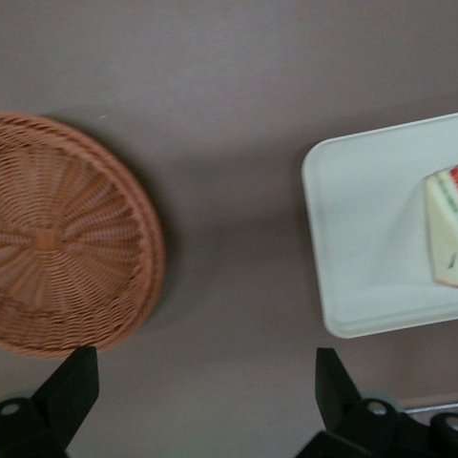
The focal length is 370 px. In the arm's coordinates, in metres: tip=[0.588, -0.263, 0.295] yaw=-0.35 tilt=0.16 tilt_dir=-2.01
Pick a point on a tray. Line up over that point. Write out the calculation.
Tray: pixel (364, 239)
Where the gripper would land: (228, 200)
Offset right in the image ~ 0.167 m
Offset up in the image ~ -0.052 m
Image right, in the arm's axes = (cos(yaw), sin(yaw)) = (cos(-0.35), sin(-0.35)) = (0.939, -0.343)
Image up, in the arm's axes = (-sin(yaw), cos(yaw)) = (0.343, 0.939)
Move = offset right * image right + offset up * image up = 0.167 * (0.939, -0.343) + (-0.052) * (0.343, 0.939) = (0.139, -0.106) m
Goal = tip + move = (0.588, -0.263) + (0.139, -0.106) = (0.727, -0.369) m
Distance to move = sqrt(0.139**2 + (-0.106)**2) = 0.175 m
Lined up before moving (within 0.02 m)? 0.175 >= 0.02, so no
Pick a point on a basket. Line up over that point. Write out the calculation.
Basket: pixel (40, 234)
Where the gripper would land: (228, 200)
Offset right in the image ~ -0.226 m
Offset up in the image ~ -0.035 m
Image right, in the arm's axes = (cos(yaw), sin(yaw)) = (cos(-0.35), sin(-0.35)) = (0.939, -0.343)
Image up, in the arm's axes = (-sin(yaw), cos(yaw)) = (0.343, 0.939)
Move = offset right * image right + offset up * image up = -0.226 * (0.939, -0.343) + (-0.035) * (0.343, 0.939) = (-0.224, 0.045) m
Goal = tip + move = (0.588, -0.263) + (-0.224, 0.045) = (0.364, -0.218) m
Distance to move = sqrt((-0.224)**2 + 0.045**2) = 0.228 m
Lined up before moving (within 0.02 m)? 0.228 >= 0.02, so no
